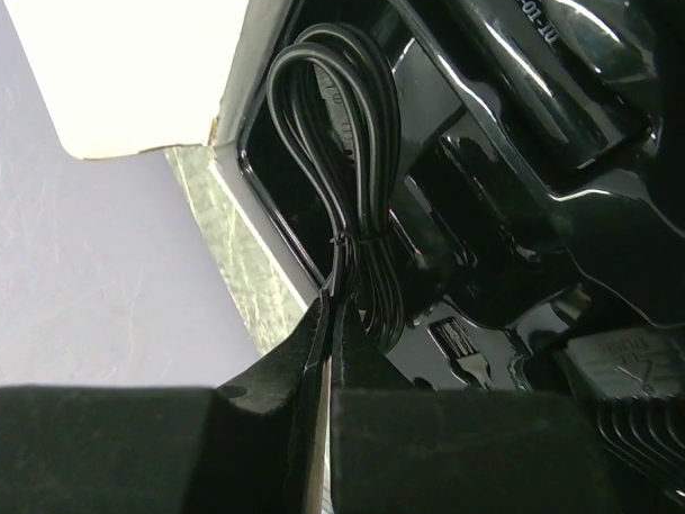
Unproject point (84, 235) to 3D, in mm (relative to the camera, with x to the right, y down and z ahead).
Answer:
(-239, -20, 413)

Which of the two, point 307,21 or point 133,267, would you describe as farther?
point 133,267

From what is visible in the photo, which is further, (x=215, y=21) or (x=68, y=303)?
(x=68, y=303)

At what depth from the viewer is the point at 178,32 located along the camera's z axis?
16.0 centimetres

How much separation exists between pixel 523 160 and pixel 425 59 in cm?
6.8

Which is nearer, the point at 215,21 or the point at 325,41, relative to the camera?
the point at 325,41

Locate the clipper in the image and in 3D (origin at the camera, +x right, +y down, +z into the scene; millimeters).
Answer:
(551,46), at (41, -42, 85)

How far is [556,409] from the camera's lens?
0.106 feet

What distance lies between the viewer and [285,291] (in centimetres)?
35.4

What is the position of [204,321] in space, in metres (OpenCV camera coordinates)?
(-0.148, 0.069, 0.478)

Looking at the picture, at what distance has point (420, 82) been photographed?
0.505 ft

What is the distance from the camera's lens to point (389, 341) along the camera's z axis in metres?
0.14

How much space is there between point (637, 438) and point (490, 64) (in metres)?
0.10

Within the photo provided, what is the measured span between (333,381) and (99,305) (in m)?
0.41

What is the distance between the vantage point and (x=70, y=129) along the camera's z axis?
179 millimetres

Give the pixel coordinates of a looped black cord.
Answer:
(341, 131)

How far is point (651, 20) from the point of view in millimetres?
73

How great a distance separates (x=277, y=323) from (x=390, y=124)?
302mm

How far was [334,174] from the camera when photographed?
0.13 meters
